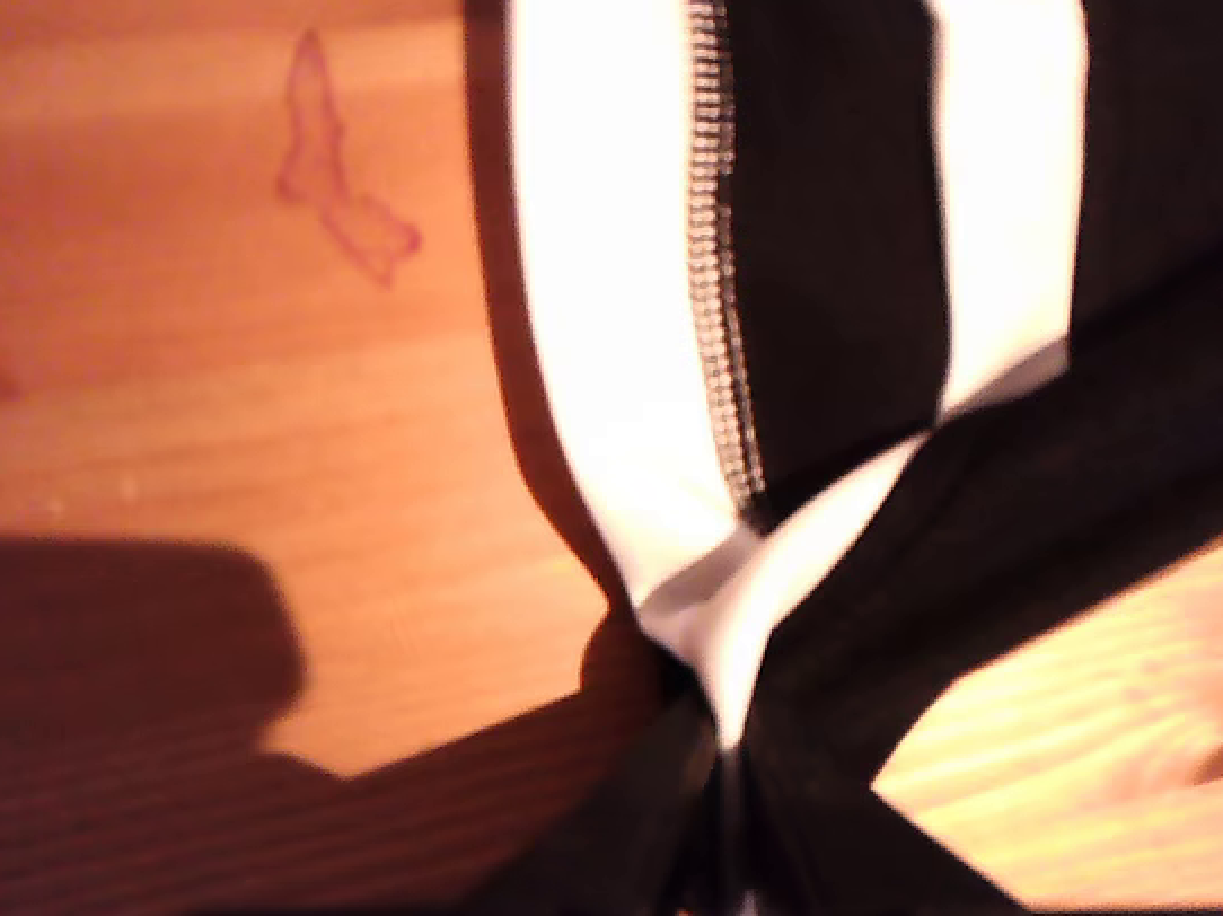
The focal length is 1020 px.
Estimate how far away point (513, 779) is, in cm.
14.2
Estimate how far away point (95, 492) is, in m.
0.137
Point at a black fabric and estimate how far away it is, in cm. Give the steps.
Position in the image: (831, 186)
Endpoints: (734, 225), (937, 212)
Size in the image = √((937 - 734)² + (225 - 212)²) = 203 px
Physical size ≈ 3.3 cm
Depth = focal length · physical size / size in the image = 1020 · 3.3 / 203 = 16.6 cm
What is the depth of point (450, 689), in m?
0.141
